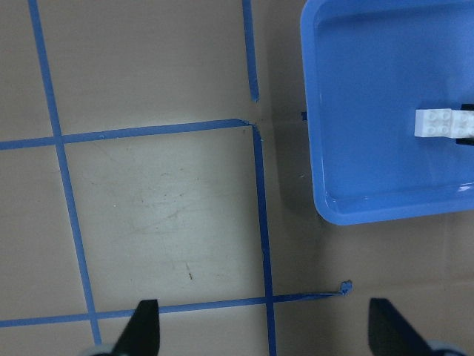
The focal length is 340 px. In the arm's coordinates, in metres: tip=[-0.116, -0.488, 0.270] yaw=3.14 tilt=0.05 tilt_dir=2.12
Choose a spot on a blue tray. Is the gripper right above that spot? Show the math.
Blue tray: pixel (382, 59)
Spot straight below the gripper: (244, 190)
Offset right in the image ≈ 0.166 m
Offset up in the image ≈ 0.153 m
Image right, in the arm's axes = (cos(yaw), sin(yaw)) = (cos(3.14), sin(3.14)) = (-1.000, 0.002)
Image up, in the arm's axes = (-sin(yaw), cos(yaw)) = (-0.002, -1.000)
Move = offset right * image right + offset up * image up = 0.166 * (-1.000, 0.002) + 0.153 * (-0.002, -1.000) = (-0.166, -0.153) m
Goal = tip + move = (-0.116, -0.488) + (-0.166, -0.153) = (-0.282, -0.641) m
Length of the move = sqrt((-0.166)^2 + (-0.153)^2) = 0.226 m
Lined up (within 0.02 m)? 0.226 >= 0.02, so no
